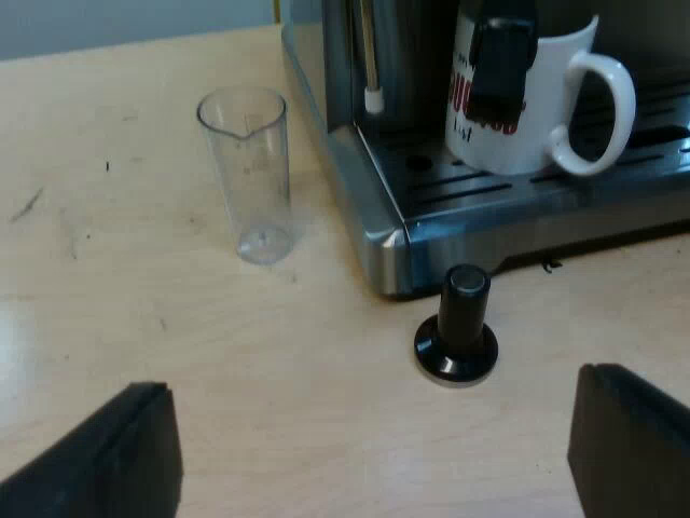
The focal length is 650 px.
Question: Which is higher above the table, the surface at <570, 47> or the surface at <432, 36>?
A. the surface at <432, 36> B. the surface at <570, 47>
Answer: B.

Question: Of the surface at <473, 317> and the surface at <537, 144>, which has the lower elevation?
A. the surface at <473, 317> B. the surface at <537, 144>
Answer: A.

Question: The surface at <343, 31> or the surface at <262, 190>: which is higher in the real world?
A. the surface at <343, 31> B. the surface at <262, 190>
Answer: A.

